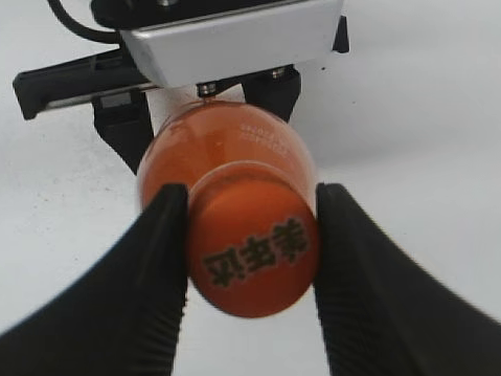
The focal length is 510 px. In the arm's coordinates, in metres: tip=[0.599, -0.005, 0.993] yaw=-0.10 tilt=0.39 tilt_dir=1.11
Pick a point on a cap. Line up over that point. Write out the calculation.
Cap: at (252, 249)
Spot straight below the gripper: (253, 222)
Offset right in the image: about -0.003 m
Offset up in the image: about 0.001 m
Image right, in the arm's axes = (cos(yaw), sin(yaw)) = (cos(-0.10), sin(-0.10)) = (0.995, -0.100)
Image up, in the arm's axes = (-sin(yaw), cos(yaw)) = (0.100, 0.995)
Move = offset right * image right + offset up * image up = -0.003 * (0.995, -0.100) + 0.001 * (0.100, 0.995) = (-0.003, 0.001) m
Target = tip + move = (0.599, -0.005) + (-0.003, 0.001) = (0.596, -0.004) m
Distance to move = sqrt((-0.003)^2 + 0.001^2) = 0.003 m
Lined up before moving (within 0.02 m)? 0.003 < 0.02, so yes
